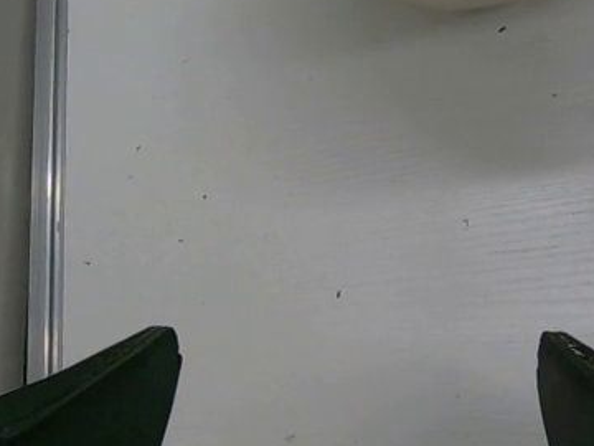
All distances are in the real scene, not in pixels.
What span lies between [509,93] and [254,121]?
5.60 inches

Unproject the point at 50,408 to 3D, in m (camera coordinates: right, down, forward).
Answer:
(-0.037, 0.028, 0.100)

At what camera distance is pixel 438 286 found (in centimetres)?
31.3

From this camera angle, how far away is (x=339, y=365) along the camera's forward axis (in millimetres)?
330

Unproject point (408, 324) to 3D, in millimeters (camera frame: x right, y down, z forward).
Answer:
(56, 50, 316)

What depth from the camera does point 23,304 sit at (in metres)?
0.494

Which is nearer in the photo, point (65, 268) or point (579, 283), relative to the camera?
point (579, 283)

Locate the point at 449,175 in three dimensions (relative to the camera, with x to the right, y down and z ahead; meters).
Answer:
(0.076, -0.023, 0.320)

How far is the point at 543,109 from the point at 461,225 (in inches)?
2.67

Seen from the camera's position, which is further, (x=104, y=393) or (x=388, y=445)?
(x=388, y=445)

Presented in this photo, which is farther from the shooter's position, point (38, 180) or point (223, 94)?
point (38, 180)

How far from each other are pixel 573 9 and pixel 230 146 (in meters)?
0.196

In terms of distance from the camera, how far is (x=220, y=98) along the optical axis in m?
0.391

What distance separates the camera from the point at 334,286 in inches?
13.31

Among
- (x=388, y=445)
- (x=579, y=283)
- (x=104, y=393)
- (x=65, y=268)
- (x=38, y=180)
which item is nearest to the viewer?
(x=104, y=393)

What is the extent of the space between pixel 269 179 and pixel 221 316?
0.265 feet

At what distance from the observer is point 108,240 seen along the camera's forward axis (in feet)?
1.351

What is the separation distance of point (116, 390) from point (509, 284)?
0.221m

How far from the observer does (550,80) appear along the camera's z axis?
12.01 inches

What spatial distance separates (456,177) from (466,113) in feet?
0.108

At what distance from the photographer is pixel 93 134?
16.97 inches

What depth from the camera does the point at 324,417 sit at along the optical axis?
12.93 inches

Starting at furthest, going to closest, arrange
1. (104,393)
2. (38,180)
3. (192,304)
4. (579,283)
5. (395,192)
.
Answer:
(38,180) > (192,304) > (395,192) > (579,283) > (104,393)
